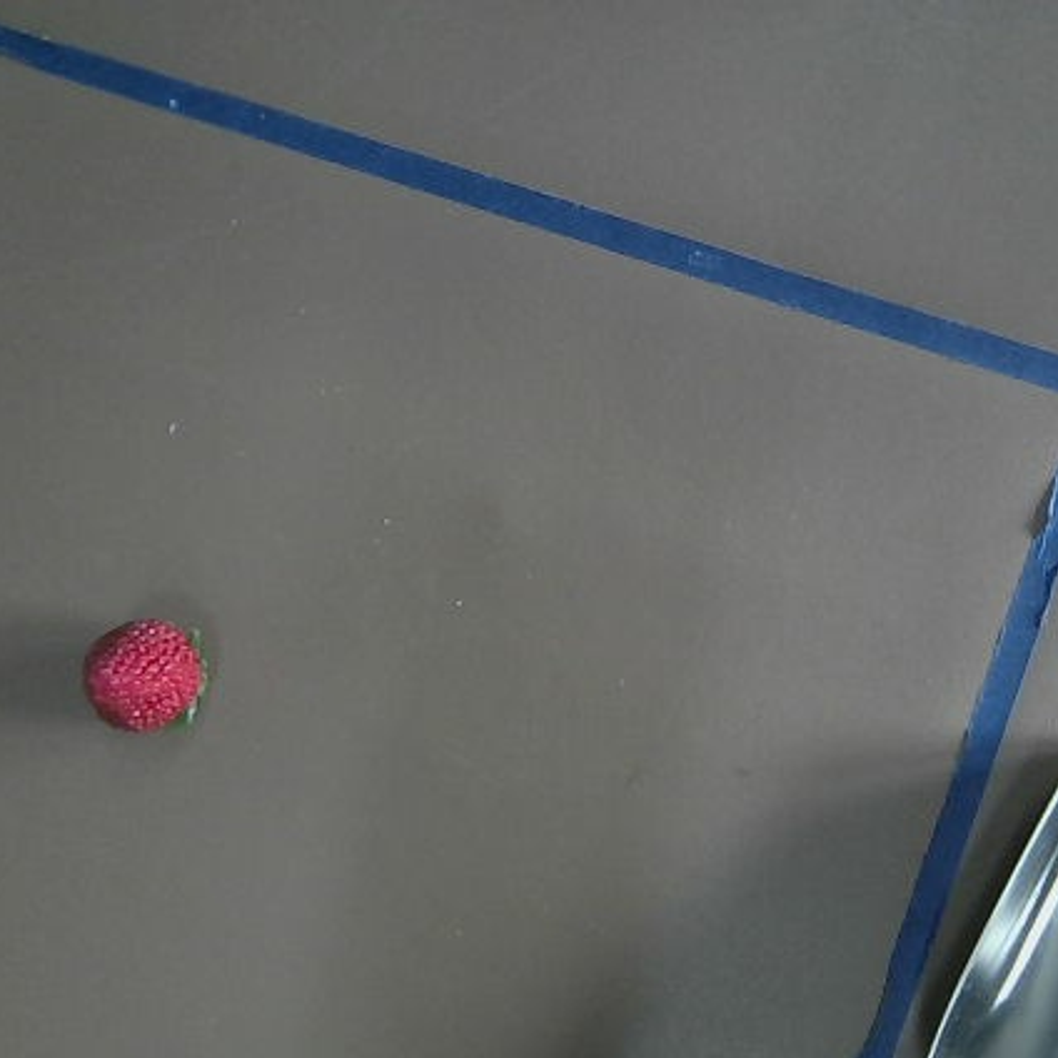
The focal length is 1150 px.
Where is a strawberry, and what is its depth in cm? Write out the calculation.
Position in the image: (145, 674)
Opposite edges: (130, 622), (162, 727)
Apparent span = √((162 − 130)² + (727 − 622)²) = 110 px
Physical span ≈ 3.1 cm
Depth = focal length × physical span / apparent span = 1150 × 3.1 / 110 = 32.4 cm
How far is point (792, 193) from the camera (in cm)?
33.2
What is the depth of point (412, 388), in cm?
34.0
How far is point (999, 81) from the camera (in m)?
0.327
